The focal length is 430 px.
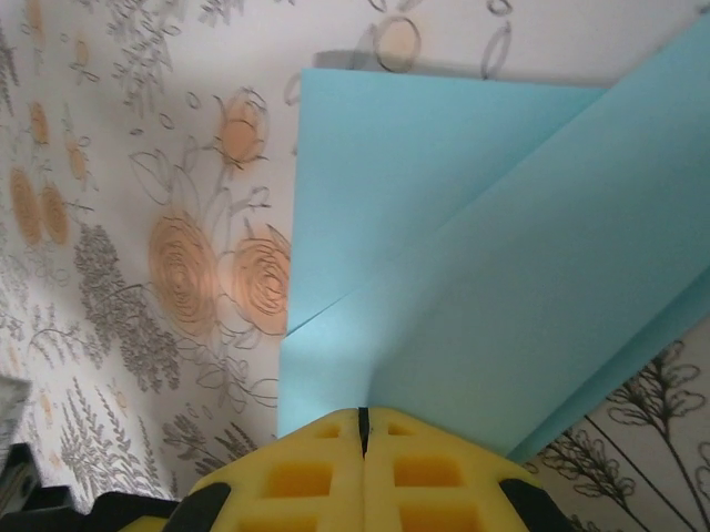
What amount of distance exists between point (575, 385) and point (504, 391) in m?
0.012

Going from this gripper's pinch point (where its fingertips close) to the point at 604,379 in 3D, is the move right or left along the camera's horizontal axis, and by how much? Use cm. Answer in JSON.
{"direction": "right", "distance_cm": 3.7}

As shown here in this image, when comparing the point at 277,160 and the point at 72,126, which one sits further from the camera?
the point at 72,126

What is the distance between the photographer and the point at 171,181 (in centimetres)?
13.1

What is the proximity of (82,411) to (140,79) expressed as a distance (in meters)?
0.186

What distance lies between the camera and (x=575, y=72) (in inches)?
2.40

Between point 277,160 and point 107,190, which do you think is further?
point 107,190

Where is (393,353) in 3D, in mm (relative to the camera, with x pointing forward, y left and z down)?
(89, -7, 18)

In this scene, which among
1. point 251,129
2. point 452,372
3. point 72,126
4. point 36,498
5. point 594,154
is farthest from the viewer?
point 72,126

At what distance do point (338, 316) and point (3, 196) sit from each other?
24.9 cm

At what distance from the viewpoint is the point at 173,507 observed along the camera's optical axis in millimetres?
130

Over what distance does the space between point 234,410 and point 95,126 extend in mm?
113

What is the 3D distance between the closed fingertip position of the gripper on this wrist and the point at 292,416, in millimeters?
27

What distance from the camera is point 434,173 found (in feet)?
0.252

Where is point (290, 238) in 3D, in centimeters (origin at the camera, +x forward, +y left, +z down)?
(10.4, 1.6, -0.6)

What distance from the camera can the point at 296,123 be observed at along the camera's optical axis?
3.75 inches

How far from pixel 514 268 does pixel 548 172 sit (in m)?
0.016

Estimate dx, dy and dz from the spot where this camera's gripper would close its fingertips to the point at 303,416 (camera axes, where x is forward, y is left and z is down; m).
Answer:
(0.016, 0.015, 0.003)

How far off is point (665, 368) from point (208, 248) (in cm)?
11.1

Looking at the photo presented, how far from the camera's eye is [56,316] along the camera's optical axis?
22.6 cm

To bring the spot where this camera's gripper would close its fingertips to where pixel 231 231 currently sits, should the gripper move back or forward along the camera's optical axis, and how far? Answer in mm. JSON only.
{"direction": "forward", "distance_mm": 24}

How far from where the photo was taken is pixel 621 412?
0.066m

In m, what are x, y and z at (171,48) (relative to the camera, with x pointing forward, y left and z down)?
(0.118, 0.051, -0.060)

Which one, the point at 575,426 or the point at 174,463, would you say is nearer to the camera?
the point at 575,426

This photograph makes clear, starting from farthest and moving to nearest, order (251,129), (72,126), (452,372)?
1. (72,126)
2. (251,129)
3. (452,372)

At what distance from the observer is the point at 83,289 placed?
194 millimetres

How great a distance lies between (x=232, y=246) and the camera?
11.9cm
